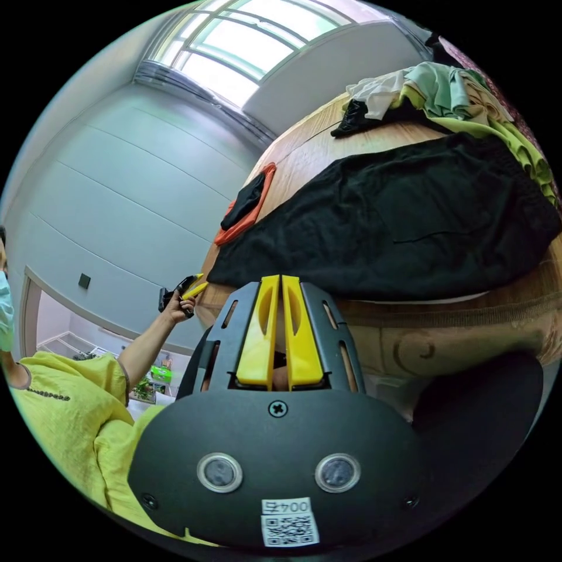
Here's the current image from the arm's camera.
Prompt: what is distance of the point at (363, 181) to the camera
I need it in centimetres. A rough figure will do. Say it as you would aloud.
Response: twenty-three centimetres

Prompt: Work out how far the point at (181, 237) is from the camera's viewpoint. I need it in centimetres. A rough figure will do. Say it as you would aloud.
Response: one hundred thirty-six centimetres

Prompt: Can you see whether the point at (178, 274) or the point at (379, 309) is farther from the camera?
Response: the point at (178, 274)

